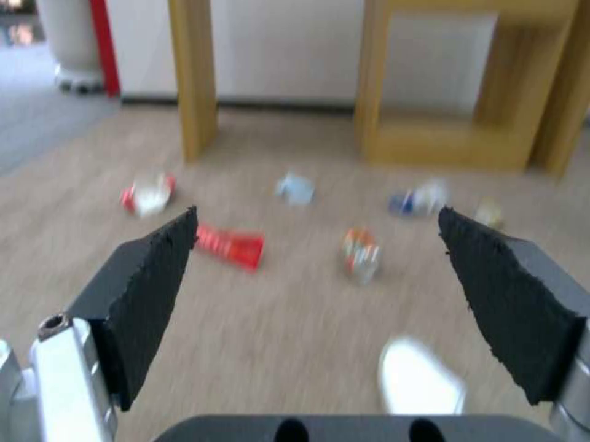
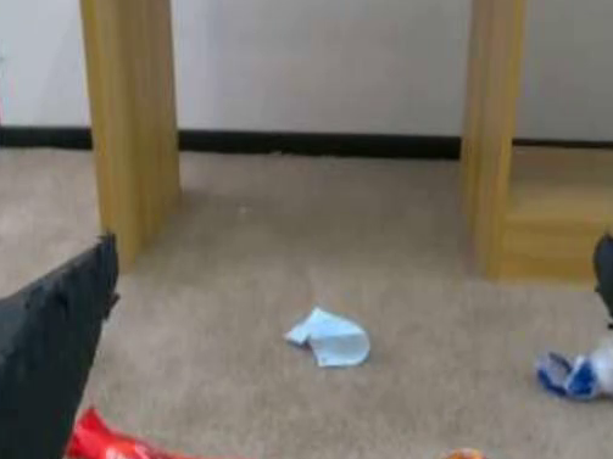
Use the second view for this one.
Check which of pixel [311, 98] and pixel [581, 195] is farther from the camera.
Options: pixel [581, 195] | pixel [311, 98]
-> pixel [311, 98]
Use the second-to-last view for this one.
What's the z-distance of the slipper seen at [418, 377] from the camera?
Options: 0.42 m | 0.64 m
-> 0.42 m
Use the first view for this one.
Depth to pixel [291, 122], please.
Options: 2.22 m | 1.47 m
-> 1.47 m
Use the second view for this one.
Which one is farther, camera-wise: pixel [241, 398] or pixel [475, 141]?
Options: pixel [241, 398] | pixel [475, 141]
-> pixel [475, 141]
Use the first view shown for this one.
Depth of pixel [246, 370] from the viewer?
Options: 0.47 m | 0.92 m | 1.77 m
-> 0.47 m
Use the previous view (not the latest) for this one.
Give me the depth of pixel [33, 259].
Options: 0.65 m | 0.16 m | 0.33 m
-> 0.65 m
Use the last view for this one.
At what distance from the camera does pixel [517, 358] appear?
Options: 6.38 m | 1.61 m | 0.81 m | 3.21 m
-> 0.81 m
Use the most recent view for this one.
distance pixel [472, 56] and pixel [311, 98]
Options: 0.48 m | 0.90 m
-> 0.48 m
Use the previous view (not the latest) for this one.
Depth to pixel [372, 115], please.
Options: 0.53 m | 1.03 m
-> 1.03 m
